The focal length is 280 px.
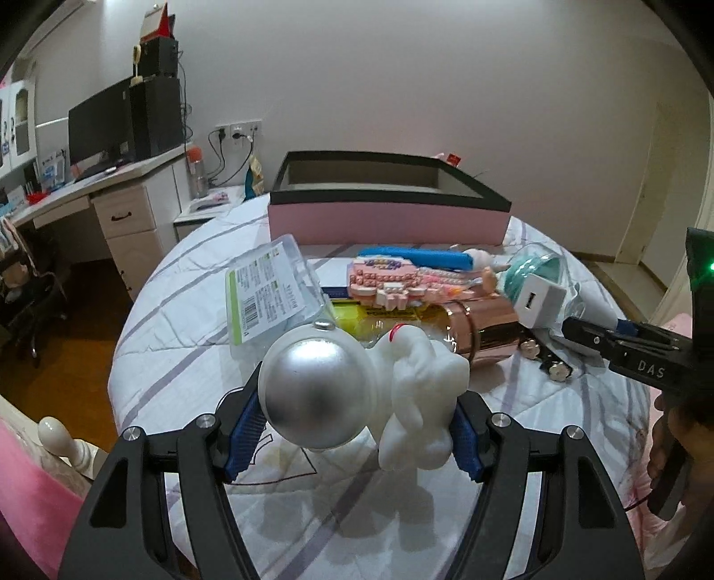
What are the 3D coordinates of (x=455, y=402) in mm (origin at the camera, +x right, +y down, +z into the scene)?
(36, 37, 84)

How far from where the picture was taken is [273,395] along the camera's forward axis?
8.3cm

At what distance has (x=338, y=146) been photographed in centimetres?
125.6

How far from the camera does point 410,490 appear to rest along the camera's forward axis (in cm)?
10.2

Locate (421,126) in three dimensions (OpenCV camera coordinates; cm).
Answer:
(37.4, -88.4, 122.1)

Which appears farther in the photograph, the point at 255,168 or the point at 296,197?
the point at 255,168

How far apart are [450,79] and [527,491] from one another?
1.620 meters

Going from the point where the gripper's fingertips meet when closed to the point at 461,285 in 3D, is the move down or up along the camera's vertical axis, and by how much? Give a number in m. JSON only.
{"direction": "up", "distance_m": 0.041}

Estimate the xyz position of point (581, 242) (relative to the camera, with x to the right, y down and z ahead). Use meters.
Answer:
(2.114, -0.469, 1.823)

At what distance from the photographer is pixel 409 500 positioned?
9.9 centimetres

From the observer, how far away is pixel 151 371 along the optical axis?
14.1 cm

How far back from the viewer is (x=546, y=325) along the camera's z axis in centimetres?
17.8

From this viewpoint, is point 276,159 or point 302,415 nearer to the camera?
point 302,415

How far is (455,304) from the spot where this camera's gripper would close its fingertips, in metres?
0.072

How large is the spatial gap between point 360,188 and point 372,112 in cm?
103.5

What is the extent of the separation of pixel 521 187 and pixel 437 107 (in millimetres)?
814

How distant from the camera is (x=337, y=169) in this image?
44.0 cm

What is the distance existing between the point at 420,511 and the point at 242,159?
148.3cm

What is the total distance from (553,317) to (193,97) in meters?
1.583

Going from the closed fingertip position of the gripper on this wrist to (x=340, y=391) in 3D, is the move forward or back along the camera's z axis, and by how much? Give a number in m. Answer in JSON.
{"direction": "back", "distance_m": 0.049}

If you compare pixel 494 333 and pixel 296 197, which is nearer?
pixel 494 333

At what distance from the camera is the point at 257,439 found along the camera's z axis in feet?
0.281

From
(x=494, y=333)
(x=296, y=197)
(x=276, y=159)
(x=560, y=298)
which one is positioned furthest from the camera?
(x=276, y=159)

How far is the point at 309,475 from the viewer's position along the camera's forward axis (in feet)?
0.353

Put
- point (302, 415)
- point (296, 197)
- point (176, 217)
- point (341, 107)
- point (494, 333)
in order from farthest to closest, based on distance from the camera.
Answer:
point (341, 107) > point (176, 217) > point (296, 197) > point (494, 333) > point (302, 415)

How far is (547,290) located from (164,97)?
1.414 meters

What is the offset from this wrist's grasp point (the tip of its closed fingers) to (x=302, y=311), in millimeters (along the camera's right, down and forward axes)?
(-25, -26, 11)
